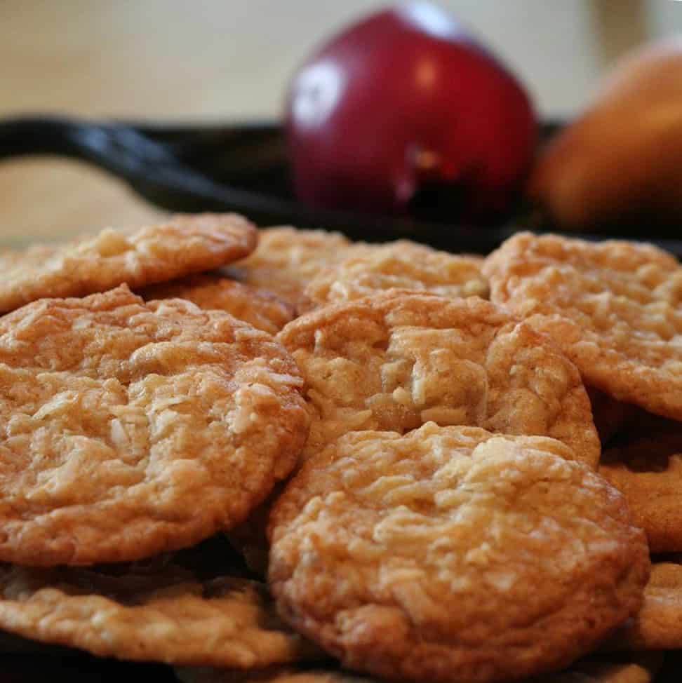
### Estimate the distance between the camera and the round cookie seen at (435, 372). (Unit: m) Just the number.
0.317

### Based on this photo, what's the distance between point (82, 303) and the round cookie seen at (435, 372)? (Unit: m) Just the number.
0.078

### Need depth of point (226, 390) from the camera. (Unit: m) Just the number.
0.306

### Tell me the distance from the viewpoint to point (437, 387). (Unit: m) Just the number.
0.316

### depth of point (592, 508)
(Unit: m) Just the number.
0.291

### does point (82, 303) exceed 0.2 metres in distance from the camera
yes

